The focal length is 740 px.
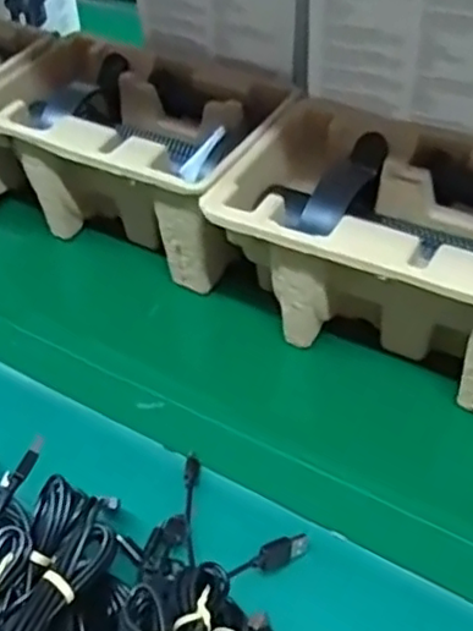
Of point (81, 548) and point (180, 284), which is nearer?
point (81, 548)

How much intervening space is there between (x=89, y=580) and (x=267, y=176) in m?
0.29

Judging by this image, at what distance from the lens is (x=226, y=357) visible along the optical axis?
1.952 feet

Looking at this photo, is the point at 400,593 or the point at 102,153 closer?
the point at 400,593

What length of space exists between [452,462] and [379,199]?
0.20 meters

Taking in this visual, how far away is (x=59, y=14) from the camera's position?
77.5 cm

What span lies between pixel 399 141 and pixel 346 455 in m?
0.23

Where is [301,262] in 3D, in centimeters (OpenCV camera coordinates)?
(4.1, -3.3, 47.8)

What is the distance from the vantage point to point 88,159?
1.703 feet

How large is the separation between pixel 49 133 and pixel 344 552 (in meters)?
0.36

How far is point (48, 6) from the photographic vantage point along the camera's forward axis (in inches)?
29.84

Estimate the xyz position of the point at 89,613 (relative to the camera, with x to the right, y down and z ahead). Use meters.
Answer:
(-0.073, 0.149, 0.357)

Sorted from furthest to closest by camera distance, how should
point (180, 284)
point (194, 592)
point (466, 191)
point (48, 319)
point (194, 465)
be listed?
1. point (48, 319)
2. point (180, 284)
3. point (466, 191)
4. point (194, 465)
5. point (194, 592)

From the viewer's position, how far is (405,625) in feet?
1.30

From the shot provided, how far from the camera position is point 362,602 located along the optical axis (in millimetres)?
402

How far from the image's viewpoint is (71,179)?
0.58m

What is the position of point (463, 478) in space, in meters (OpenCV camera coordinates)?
(0.163, 0.118, 0.537)

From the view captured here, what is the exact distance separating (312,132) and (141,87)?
5.57 inches

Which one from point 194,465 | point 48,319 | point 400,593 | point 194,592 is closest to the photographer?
point 194,592

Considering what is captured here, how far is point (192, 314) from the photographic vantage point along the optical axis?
1.949ft

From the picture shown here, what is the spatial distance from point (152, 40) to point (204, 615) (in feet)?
1.61

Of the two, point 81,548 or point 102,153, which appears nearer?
point 81,548

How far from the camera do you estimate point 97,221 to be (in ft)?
2.10
